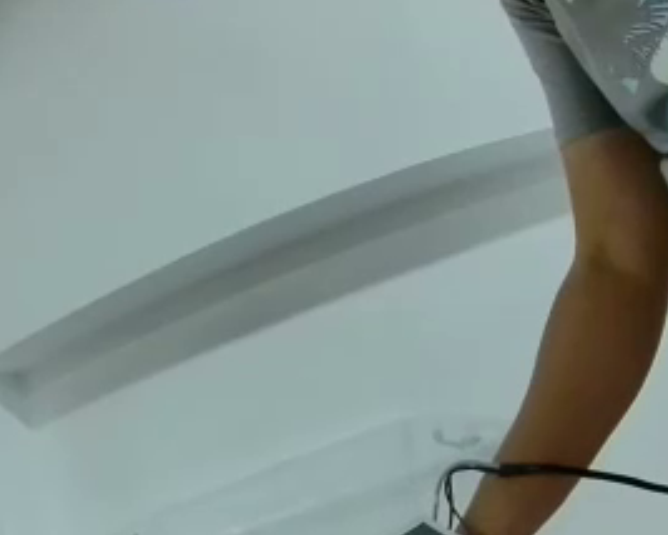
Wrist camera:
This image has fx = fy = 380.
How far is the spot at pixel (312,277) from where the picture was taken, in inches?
32.3 in
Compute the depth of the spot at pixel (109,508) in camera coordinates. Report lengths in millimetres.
648 mm
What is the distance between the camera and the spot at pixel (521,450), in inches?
10.3 in
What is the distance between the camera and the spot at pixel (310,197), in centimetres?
71.5 cm
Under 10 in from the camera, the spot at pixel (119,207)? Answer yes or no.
no
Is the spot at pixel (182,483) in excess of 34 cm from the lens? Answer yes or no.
yes
